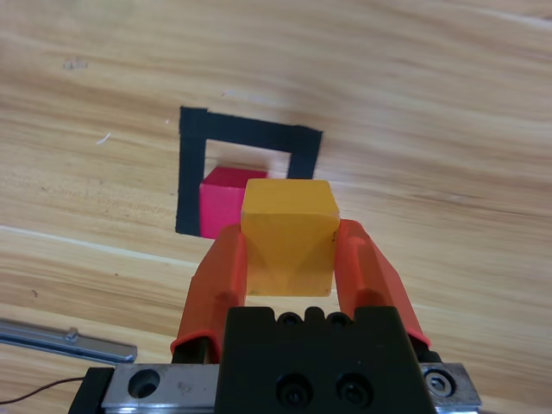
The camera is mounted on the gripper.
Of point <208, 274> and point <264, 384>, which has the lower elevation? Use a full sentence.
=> Of point <208, 274> and point <264, 384>, point <208, 274> is lower.
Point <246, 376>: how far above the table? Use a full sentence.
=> Measured up from the table, point <246, 376> is at 194 millimeters.
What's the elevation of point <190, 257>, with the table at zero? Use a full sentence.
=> Point <190, 257> is 0 millimeters above the table.
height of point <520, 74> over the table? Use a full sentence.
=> Relative to the table, the height of point <520, 74> is 0 millimeters.
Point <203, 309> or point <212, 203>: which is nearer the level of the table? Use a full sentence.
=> Of point <203, 309> and point <212, 203>, point <212, 203> is lower.
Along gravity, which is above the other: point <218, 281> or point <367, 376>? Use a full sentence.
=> Of point <218, 281> and point <367, 376>, point <367, 376> is higher.
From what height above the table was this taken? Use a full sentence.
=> The camera is 241 millimeters above the table.
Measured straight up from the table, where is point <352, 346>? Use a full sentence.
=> Relative to the table, the height of point <352, 346> is 185 millimeters.
